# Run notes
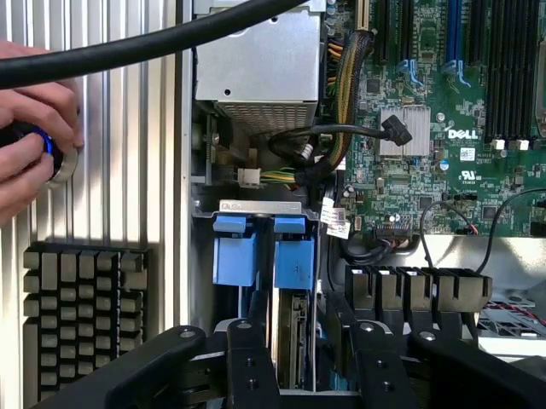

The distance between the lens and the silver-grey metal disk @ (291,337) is nineteen centimetres.
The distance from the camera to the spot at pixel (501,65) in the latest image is thirty centimetres.
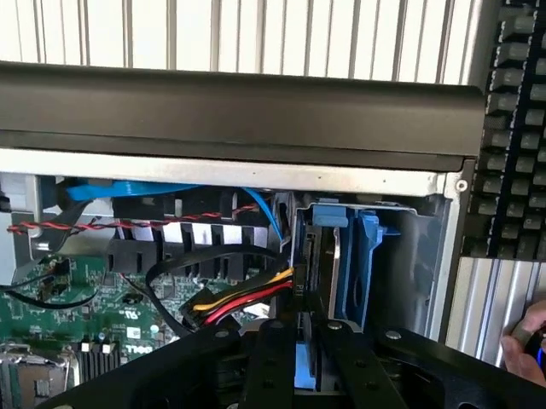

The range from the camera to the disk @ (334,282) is eighteen centimetres.
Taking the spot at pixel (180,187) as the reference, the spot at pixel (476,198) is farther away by twelve centimetres.
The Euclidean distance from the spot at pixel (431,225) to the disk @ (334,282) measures six centimetres.
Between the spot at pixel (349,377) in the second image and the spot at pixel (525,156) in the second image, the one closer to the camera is the spot at pixel (349,377) in the second image.
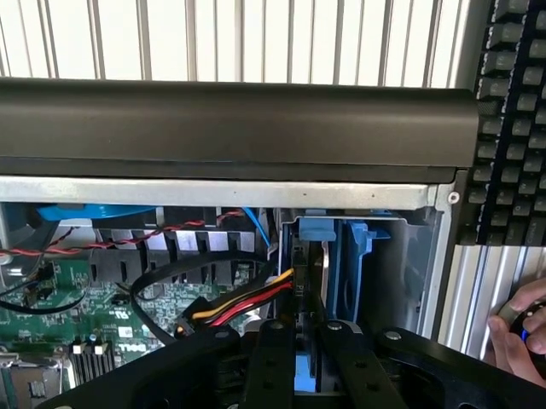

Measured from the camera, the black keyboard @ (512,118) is twenty-seven centimetres away.
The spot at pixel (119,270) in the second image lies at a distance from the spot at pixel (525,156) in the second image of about thirty-three centimetres.
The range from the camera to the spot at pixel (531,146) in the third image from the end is twenty-nine centimetres.
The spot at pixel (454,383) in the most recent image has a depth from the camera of eight centimetres.
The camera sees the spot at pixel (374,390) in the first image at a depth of seven centimetres.
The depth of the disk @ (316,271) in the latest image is seventeen centimetres.
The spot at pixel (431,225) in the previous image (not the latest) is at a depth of eighteen centimetres.
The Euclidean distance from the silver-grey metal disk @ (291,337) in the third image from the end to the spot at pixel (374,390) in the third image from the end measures twelve centimetres.
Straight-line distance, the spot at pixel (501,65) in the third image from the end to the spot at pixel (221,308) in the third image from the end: thirty-two centimetres.
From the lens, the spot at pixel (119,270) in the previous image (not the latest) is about twenty-four centimetres away.
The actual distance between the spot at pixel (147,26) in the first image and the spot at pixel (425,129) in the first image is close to twenty-nine centimetres.
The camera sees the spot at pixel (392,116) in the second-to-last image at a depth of fourteen centimetres.
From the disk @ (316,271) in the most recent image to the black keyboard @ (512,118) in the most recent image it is twenty-two centimetres.
